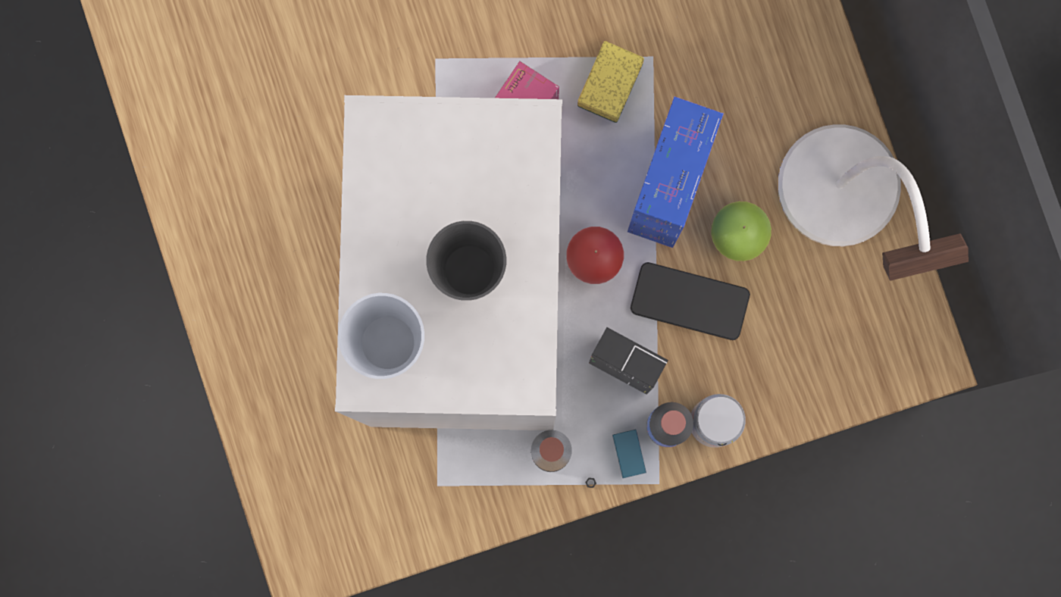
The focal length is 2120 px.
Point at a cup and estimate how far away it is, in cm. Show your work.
Location: (381, 336)
Edge pixels: (338, 336), (424, 336)
Apparent size = 424 − 338 = 86 px
Actual size ≈ 9.4 cm
Distance = focal length × actual size ÷ apparent size = 2120 × 9.4 ÷ 86 = 231.7 cm
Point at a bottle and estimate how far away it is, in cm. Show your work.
Location: (551, 451)
Edge pixels: (531, 450), (571, 450)
Apparent size = 571 − 531 = 40 px
Actual size ≈ 5.0 cm
Distance = focal length × actual size ÷ apparent size = 2120 × 5.0 ÷ 40 = 265.0 cm
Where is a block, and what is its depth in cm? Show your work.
Location: (629, 454)
Edge pixels: (624, 431), (634, 475)
Apparent size = √((634 − 624)² + (475 − 431)²) = 45 px
Actual size ≈ 5.7 cm
Distance = focal length × actual size ÷ apparent size = 2120 × 5.7 ÷ 45 = 268.5 cm
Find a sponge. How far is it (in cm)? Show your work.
Location: (610, 82)
Edge pixels: (596, 113), (624, 49)
Apparent size = √((624 − 596)² + (113 − 49)²) = 70 px
Actual size ≈ 9.3 cm
Distance = focal length × actual size ÷ apparent size = 2120 × 9.3 ÷ 70 = 281.7 cm
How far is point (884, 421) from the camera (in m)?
3.52
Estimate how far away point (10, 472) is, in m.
3.52
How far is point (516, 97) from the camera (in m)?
2.71
